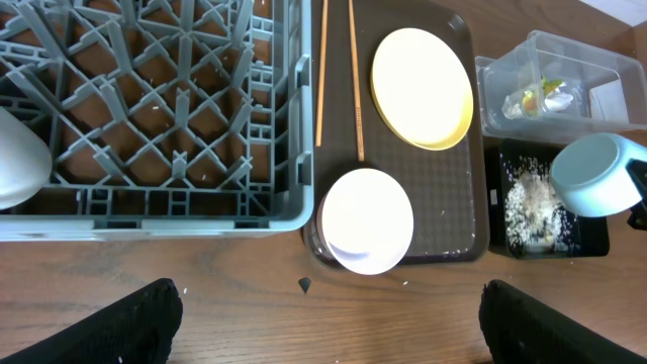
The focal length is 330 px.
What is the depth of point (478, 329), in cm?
48.0
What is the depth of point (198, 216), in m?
0.332
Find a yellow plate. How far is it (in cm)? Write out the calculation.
Position in the image: (421, 89)
Edge pixels: (401, 30), (441, 149)
Size in the image = sqrt((441 - 401)^2 + (149 - 30)^2) = 126 px
True size ≈ 18.5 cm
Depth = focal length * true size / size in the image = 330 * 18.5 / 126 = 48.5 cm
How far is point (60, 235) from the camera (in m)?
0.226
